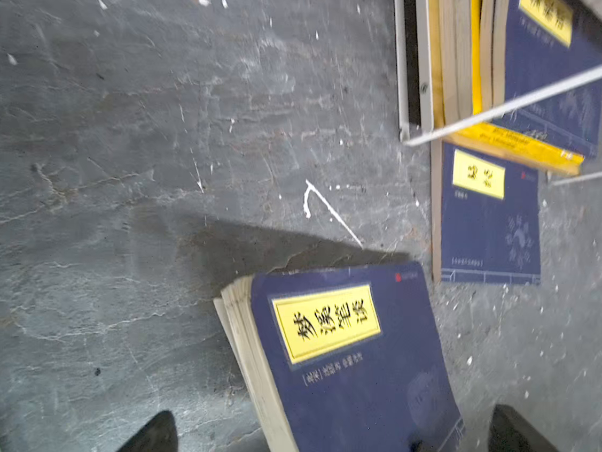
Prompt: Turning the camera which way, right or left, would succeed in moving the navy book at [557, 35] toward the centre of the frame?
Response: right

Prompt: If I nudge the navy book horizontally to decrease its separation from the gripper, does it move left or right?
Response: left

